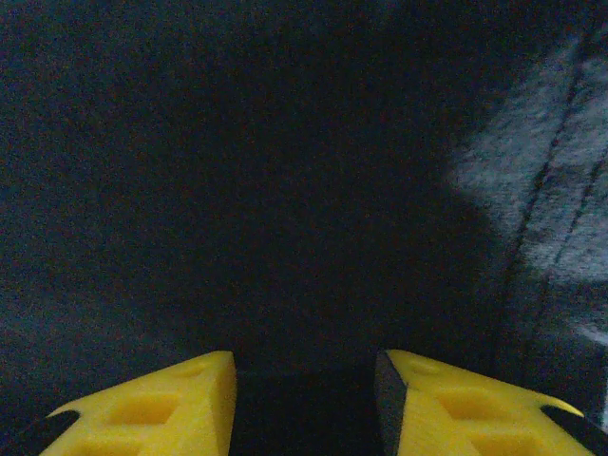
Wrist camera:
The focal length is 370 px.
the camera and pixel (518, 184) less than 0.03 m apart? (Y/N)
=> N.
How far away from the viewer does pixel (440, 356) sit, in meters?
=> Approximately 0.089 m.
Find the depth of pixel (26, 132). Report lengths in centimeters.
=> It's roughly 7.9 cm from the lens.
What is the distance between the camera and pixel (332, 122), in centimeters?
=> Roughly 6.8 cm.
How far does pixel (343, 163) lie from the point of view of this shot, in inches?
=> That's 2.8 in.
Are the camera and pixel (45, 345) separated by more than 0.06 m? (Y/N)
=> Y.
